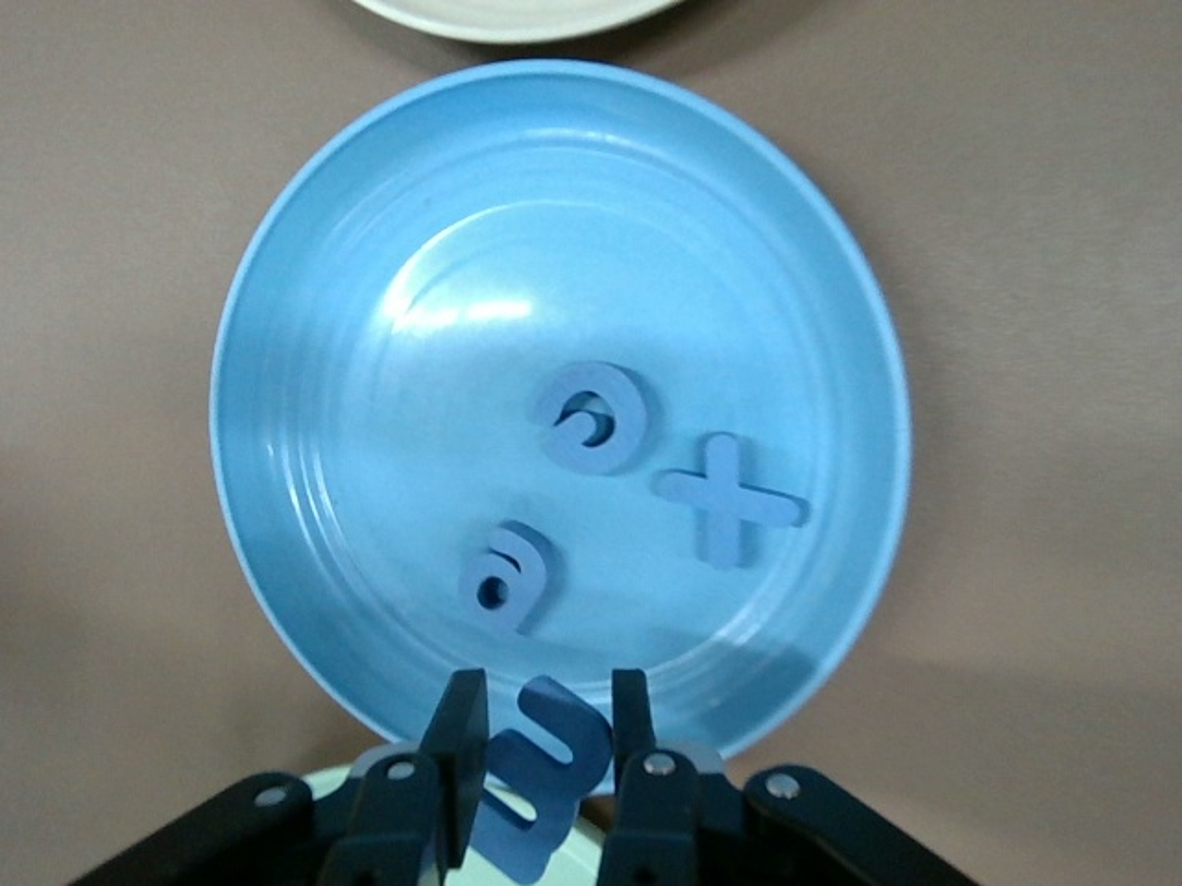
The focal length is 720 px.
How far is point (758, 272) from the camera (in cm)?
18.4
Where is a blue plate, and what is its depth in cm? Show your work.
Location: (519, 222)
Endpoints: (213, 386), (907, 420)
Apparent size = sqrt((907 - 213)^2 + (420 - 386)^2) = 695 px
Real size ≈ 19.4 cm
Distance from the camera = focal length * real size / apparent size = 720 * 19.4 / 695 = 20.1 cm
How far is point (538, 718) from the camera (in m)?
0.15
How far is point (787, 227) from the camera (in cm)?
17.5
